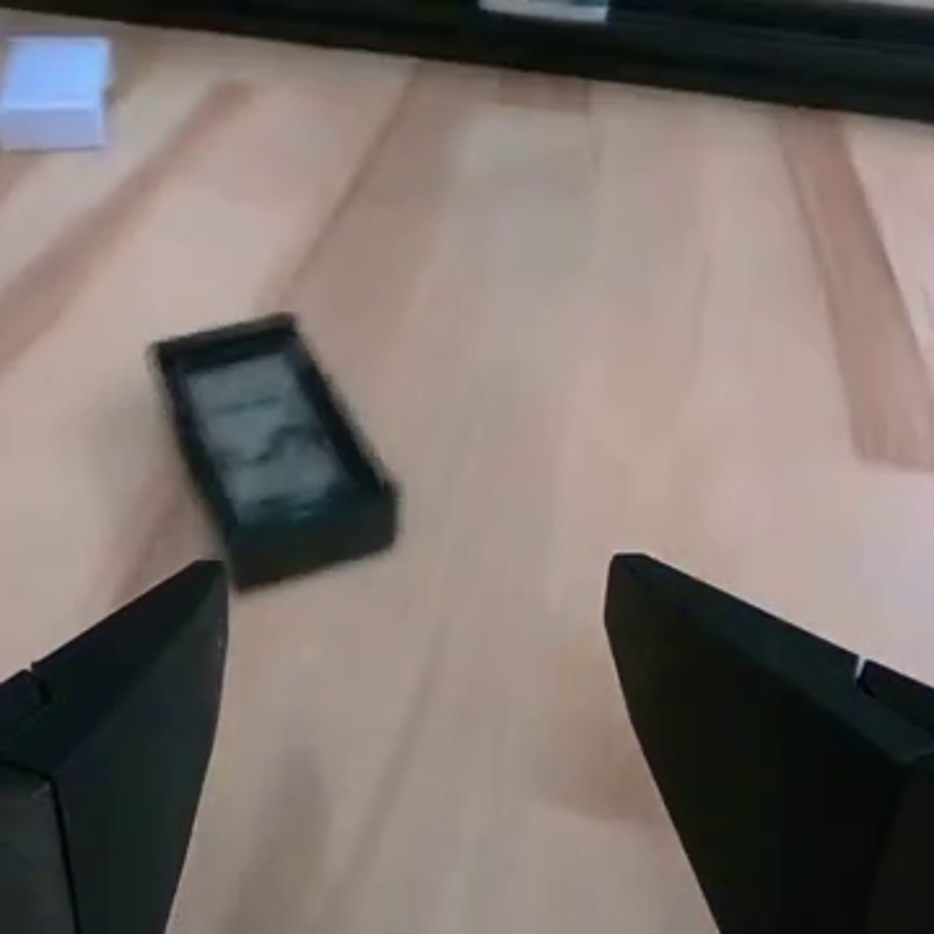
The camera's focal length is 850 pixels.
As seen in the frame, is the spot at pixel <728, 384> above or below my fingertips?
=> The spot at pixel <728, 384> appears above the fingertips in the frame.
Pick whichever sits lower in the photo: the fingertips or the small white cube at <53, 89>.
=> In the photo, the fingertips appear lower than the small white cube at <53, 89>.
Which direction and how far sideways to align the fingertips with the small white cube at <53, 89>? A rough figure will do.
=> For the small white cube at <53, 89>: 11 centimetres left.
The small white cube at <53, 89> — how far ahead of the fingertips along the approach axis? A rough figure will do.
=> 21 centimetres more.
